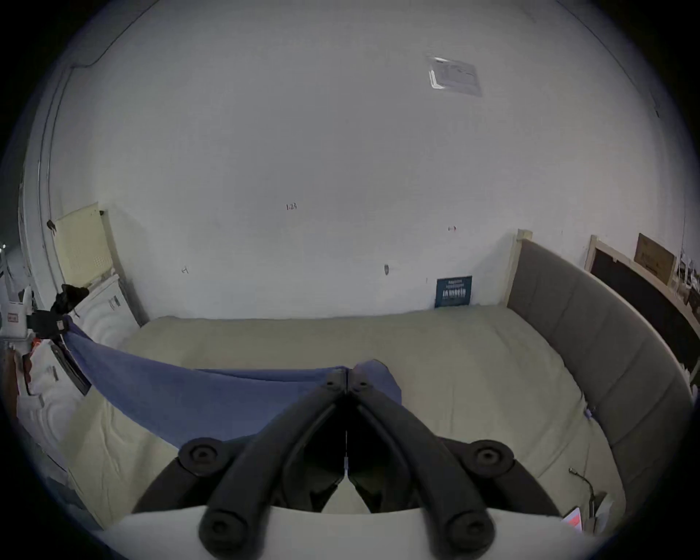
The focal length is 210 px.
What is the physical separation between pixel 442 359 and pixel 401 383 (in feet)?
0.53

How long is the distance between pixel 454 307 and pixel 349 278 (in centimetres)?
48.6

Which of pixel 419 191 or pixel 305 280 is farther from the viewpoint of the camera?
pixel 305 280

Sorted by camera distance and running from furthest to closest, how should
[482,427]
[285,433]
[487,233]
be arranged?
[487,233], [482,427], [285,433]

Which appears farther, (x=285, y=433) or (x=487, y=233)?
(x=487, y=233)

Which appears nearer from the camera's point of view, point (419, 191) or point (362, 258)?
point (419, 191)

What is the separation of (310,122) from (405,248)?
588mm

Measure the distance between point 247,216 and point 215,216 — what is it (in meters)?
0.16

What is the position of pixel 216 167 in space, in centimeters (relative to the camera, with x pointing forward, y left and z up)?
(63.2, 53.4, 45.1)

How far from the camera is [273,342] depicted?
743mm

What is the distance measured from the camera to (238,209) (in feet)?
2.34

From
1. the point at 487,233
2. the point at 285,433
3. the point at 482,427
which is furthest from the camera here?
the point at 487,233

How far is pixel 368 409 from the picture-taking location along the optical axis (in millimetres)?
74

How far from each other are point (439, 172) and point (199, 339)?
3.994ft

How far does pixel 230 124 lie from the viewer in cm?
55.7

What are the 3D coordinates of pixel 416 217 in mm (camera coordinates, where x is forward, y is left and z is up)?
(727, -250, 237)

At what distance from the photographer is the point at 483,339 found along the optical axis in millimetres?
623

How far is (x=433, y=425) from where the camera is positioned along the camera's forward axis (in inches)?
15.63

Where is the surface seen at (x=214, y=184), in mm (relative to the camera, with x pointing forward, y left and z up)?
(663, 550, 389)

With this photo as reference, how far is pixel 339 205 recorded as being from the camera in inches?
28.13

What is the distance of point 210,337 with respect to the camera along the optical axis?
77.6cm

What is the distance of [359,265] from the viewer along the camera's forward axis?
0.81 m

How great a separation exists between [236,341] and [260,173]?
670 mm
